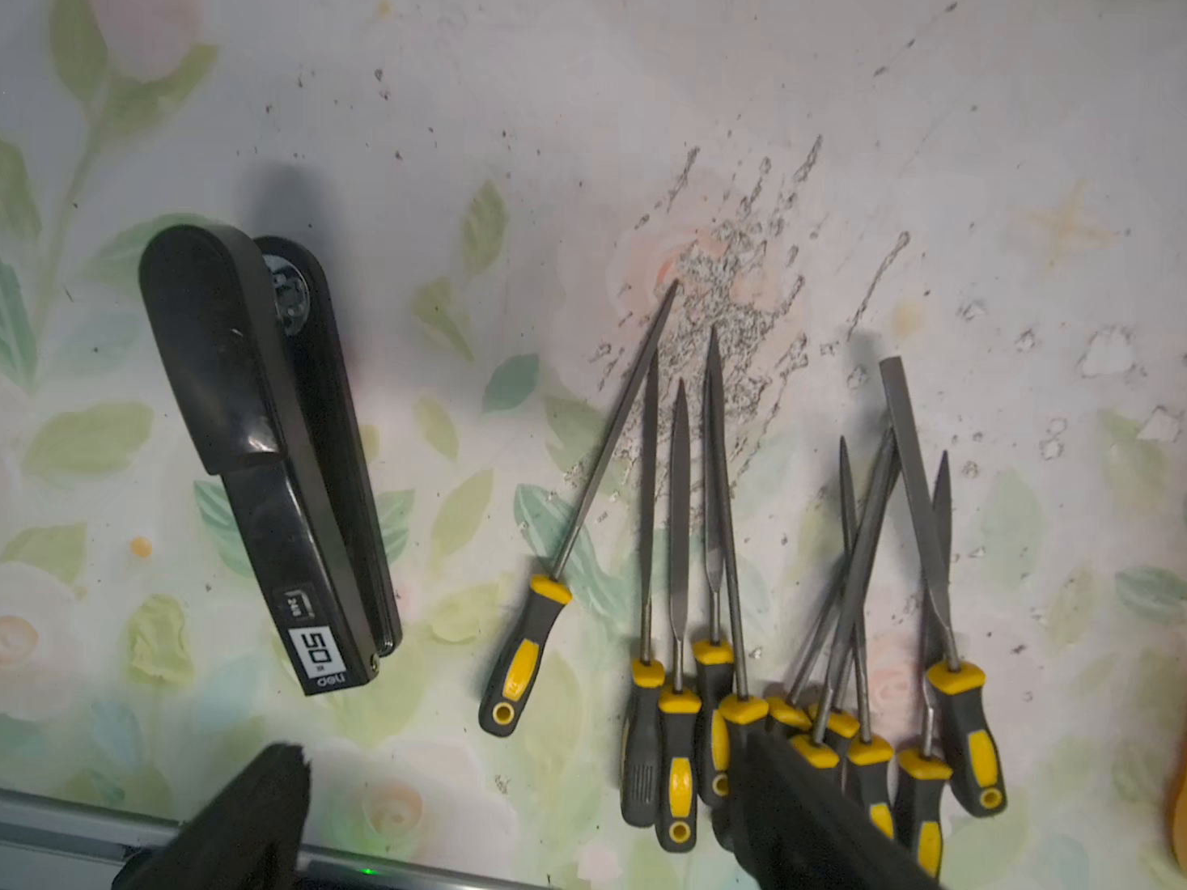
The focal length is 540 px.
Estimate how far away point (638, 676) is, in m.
0.214
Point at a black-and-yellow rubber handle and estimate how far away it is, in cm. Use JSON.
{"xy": [516, 670], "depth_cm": 20.8}
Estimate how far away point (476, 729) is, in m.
0.224
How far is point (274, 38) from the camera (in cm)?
19.1
